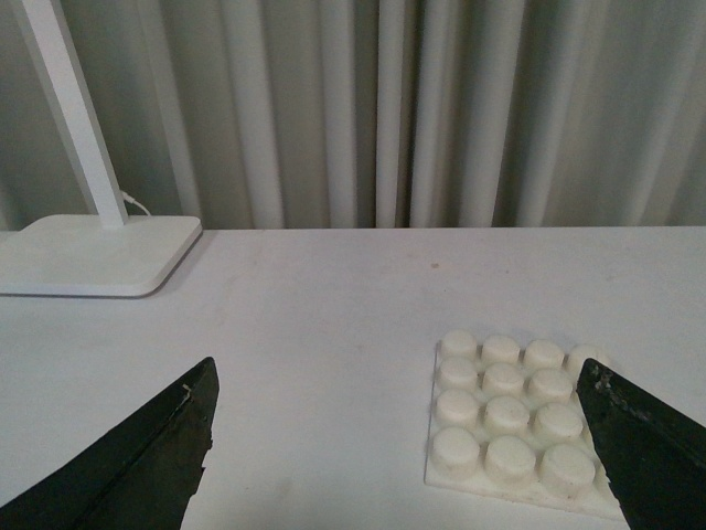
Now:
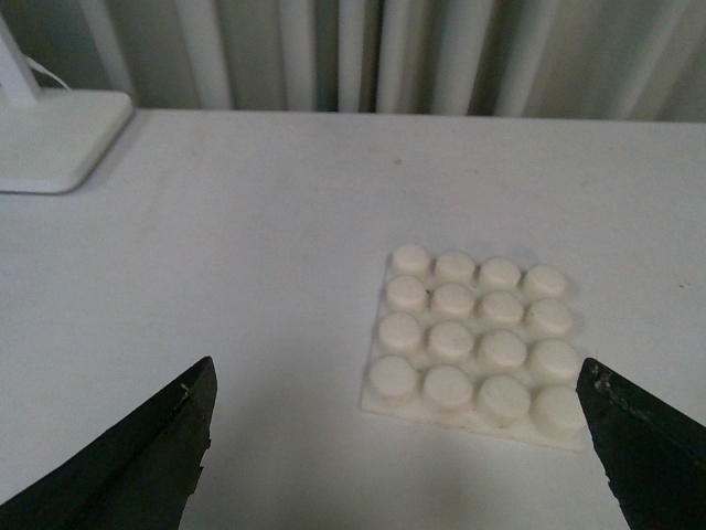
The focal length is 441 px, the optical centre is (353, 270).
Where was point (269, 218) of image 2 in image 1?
[324, 313]
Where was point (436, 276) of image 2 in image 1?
[484, 359]
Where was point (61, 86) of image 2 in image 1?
[144, 213]
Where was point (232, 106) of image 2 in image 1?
[284, 226]
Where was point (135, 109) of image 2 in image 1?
[203, 230]
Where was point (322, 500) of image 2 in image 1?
out of view
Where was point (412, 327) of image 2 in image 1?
[468, 401]
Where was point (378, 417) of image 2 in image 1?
[445, 488]
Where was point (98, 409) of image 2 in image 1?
hidden
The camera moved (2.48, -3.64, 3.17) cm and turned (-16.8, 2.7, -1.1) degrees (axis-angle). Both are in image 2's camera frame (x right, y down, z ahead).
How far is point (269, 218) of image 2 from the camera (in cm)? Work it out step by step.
Match in image 1: (324, 313)
Lens distortion: small
Without the rotation = (324, 313) rotated by (16.8, -2.7, 1.1) degrees = (303, 182)
Parallax in y = 182 - 218 = -36 px
Pixels from centre = 182 - 270 = -88 px
Depth = (focal length · move down - pixels from centre · move ahead) / parallax = (441 · (-3.64) - (-88) · 3.17) / (-36) = (-1605.24 - (-278.96)) / (-36) = -1326.28 / (-36) = 36.8 cm
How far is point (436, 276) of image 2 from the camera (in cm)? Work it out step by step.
Match in image 1: (484, 359)
Lens distortion: small
Without the rotation = (484, 359) rotated by (16.8, -2.7, 1.1) degrees = (459, 230)
Parallax in y = 230 - 276 = -46 px
Pixels from centre = 230 - 270 = -40 px
Depth = (focal length · move down - pixels from centre · move ahead) / parallax = (441 · (-3.64) - (-40) · 3.17) / (-46) = (-1605.24 - (-126.8)) / (-46) = -1478.44 / (-46) = 32.1 cm
